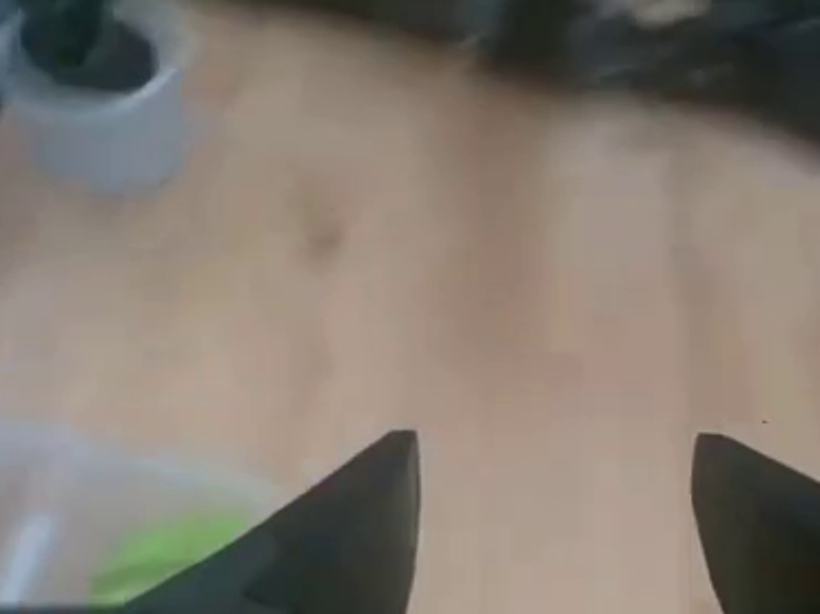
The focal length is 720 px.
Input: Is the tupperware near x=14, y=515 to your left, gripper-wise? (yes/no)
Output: Yes
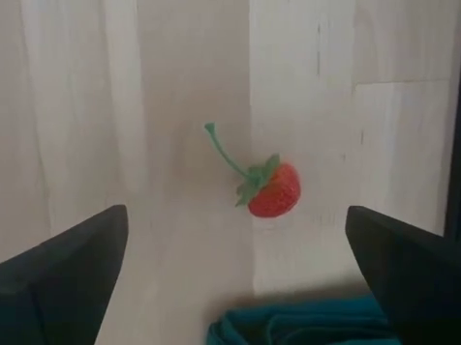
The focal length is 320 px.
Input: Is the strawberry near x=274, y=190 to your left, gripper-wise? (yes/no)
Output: No
